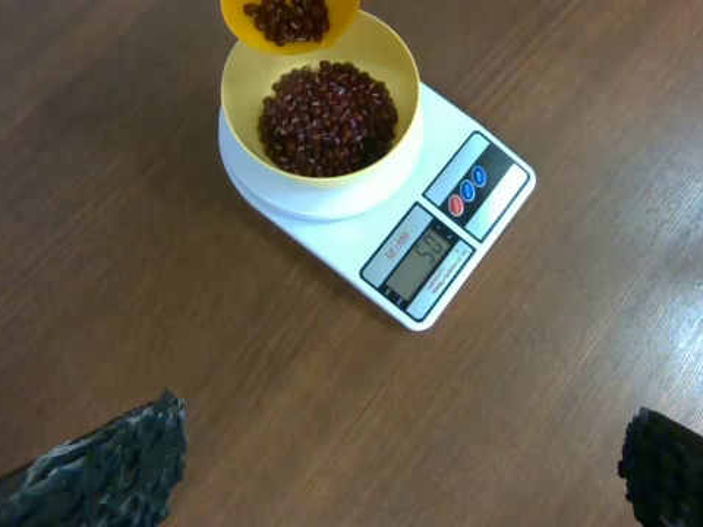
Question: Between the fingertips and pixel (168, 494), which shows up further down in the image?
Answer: pixel (168, 494)

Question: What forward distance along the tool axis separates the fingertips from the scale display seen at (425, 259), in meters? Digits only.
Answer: 0.234

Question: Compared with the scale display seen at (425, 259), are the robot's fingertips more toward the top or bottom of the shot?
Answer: bottom

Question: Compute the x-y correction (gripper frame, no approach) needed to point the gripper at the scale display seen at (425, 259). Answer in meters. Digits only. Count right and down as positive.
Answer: [0.009, 0.074]

